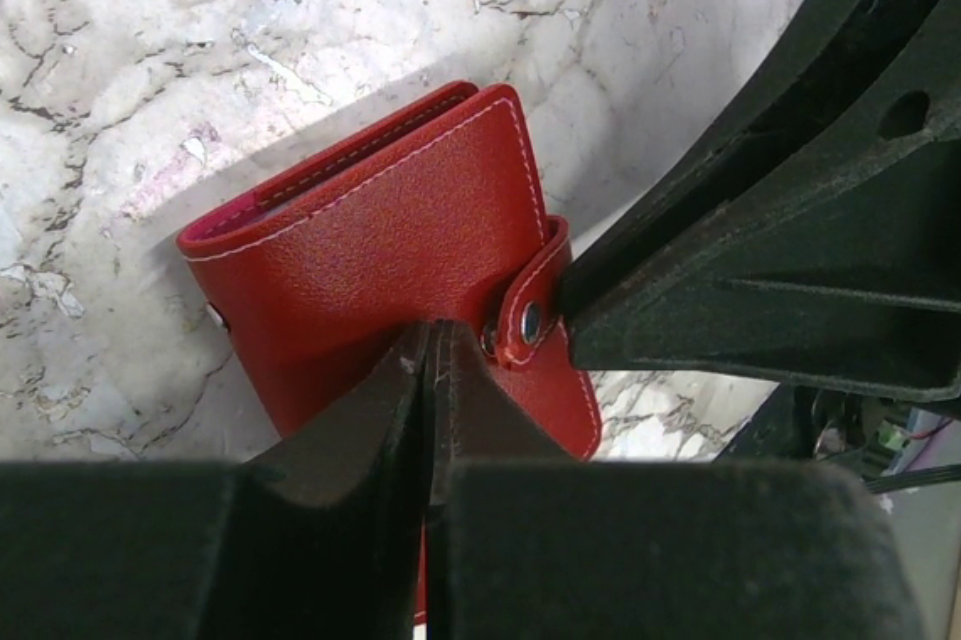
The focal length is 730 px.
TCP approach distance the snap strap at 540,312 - 1.5 cm.
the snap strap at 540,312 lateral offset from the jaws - Right by 2.4 cm.
